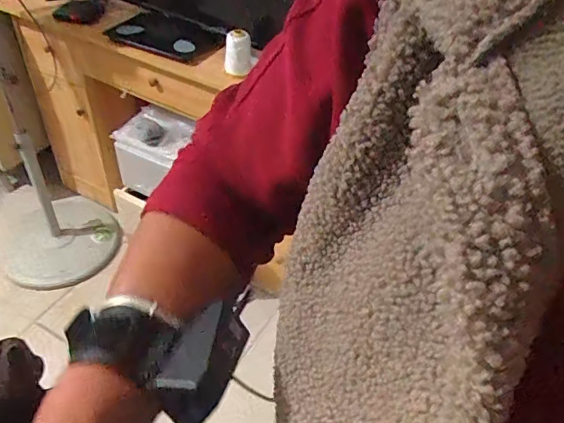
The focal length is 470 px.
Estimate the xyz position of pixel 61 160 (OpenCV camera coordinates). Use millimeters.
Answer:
(-718, -167, 1545)

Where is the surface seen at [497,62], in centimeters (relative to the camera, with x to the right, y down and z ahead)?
(6.6, -4.6, 14.6)

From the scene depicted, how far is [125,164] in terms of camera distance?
51.31 inches

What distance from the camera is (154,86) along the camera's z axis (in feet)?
3.956

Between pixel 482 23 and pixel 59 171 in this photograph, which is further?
pixel 59 171

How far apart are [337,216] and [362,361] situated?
2.83 inches

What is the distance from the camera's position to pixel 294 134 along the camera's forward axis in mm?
295

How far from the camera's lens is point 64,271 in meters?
1.490

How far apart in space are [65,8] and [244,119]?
1.246m

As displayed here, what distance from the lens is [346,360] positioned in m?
0.224

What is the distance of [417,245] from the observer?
20.2 cm

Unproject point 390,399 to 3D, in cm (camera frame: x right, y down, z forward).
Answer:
(4.6, 8.0, 20.1)

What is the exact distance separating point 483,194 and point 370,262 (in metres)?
0.093

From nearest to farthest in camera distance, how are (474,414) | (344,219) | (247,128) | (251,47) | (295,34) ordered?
(474,414), (344,219), (295,34), (247,128), (251,47)

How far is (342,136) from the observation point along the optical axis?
227 millimetres

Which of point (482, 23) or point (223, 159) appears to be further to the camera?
point (223, 159)

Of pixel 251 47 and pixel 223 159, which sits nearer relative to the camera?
pixel 223 159

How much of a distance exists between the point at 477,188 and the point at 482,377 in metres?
0.052

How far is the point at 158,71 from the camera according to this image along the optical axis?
1.159 metres

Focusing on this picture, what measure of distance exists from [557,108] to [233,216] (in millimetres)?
215

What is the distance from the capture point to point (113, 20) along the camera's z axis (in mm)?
1137

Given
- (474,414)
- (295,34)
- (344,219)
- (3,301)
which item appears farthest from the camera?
(3,301)

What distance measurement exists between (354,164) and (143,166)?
1164 mm
